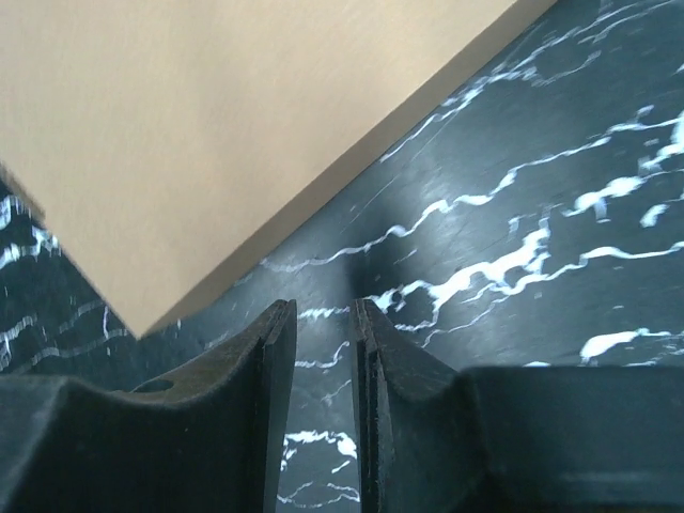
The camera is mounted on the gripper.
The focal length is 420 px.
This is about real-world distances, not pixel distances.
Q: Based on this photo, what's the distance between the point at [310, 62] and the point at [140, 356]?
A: 0.181 m
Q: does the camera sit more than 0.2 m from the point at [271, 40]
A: nope
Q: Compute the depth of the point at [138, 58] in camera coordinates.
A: 0.153 m
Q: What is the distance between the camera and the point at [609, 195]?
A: 0.196 m
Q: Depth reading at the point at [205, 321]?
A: 0.226 m
